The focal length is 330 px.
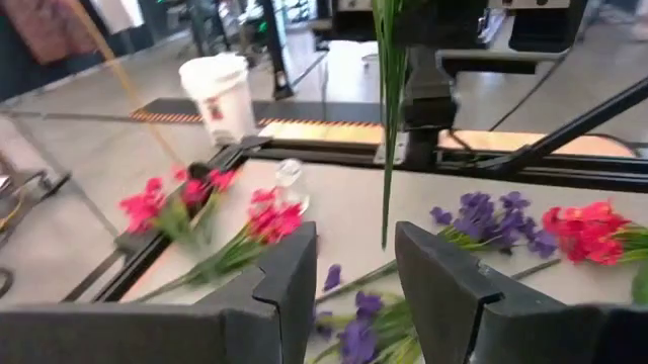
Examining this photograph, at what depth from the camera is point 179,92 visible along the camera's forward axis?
366.5 cm

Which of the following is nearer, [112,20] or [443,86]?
[443,86]

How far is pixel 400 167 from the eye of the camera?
59.4 cm

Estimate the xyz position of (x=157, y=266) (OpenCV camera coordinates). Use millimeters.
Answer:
(-246, 119, 474)

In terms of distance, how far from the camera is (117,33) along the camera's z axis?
4.309m

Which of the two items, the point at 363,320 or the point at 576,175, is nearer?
the point at 363,320

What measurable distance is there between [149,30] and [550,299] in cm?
540.4

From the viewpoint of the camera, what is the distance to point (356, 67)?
3.768 meters

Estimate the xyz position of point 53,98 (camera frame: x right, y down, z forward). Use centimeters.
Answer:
(-350.4, -111.0, 415.5)

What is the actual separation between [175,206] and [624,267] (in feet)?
2.049

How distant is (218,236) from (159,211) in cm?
10.6

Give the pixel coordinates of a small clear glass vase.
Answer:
(289,182)

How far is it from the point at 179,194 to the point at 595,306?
0.589 metres

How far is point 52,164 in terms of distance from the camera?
265.6 centimetres

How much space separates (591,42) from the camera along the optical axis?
3.564 m

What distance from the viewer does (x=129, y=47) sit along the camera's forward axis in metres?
4.447

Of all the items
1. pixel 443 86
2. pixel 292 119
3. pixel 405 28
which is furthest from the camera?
pixel 292 119

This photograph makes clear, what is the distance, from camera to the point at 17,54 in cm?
377.4
